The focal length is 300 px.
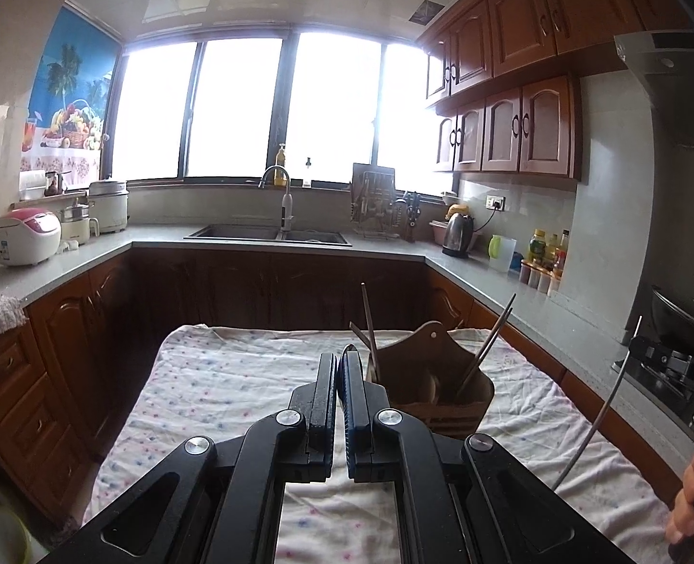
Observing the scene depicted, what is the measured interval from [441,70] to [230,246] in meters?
1.595

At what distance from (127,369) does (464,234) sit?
1.826m

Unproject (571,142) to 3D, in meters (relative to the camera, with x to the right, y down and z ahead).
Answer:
(0.799, -0.492, 0.732)

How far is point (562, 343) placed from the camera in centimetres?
59.2

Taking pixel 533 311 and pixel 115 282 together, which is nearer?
pixel 533 311

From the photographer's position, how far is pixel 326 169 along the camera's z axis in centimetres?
189.0

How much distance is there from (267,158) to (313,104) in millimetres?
497

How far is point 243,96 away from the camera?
165.9 centimetres

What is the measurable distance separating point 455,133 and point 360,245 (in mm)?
927

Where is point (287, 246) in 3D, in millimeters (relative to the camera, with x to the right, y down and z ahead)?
(-258, -153, 1270)

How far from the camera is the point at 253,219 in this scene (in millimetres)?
1748

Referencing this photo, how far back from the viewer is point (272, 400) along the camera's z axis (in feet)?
1.406

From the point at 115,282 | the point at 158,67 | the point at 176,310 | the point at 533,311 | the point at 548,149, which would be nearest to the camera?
the point at 533,311

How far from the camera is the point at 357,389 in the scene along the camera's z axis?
9.2 centimetres

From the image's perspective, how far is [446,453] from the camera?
0.064 meters

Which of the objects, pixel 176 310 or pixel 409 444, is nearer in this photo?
pixel 409 444

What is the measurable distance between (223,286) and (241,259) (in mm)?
155

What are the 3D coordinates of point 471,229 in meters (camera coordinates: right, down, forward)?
(0.618, -0.263, 1.371)

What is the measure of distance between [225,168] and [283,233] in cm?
71.8

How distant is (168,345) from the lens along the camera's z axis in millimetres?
506

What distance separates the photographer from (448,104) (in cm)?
148.9

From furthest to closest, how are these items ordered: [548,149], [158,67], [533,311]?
[158,67] > [548,149] > [533,311]
